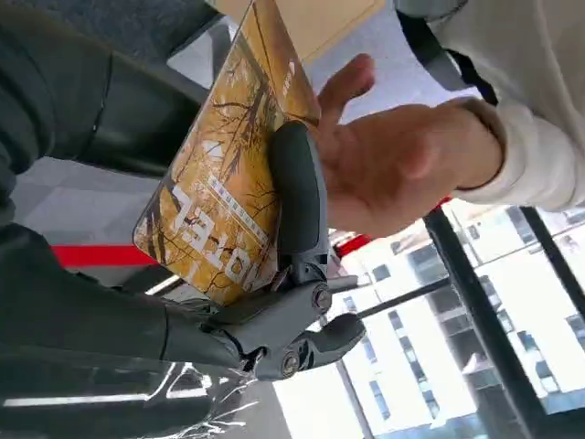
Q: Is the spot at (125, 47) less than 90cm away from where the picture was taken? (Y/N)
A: N
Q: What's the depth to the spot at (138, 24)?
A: 1.328m
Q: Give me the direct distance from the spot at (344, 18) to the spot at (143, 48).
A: 1.143m
